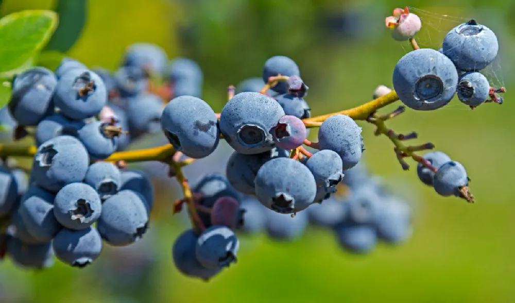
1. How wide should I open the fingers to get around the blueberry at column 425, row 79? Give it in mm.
Approx. 15 mm.
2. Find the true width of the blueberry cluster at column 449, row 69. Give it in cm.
Approx. 2.6 cm.
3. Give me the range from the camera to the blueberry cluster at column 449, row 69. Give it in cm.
Approx. 19.4 cm.
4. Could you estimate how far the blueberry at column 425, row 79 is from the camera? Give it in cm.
Approx. 19.4 cm.
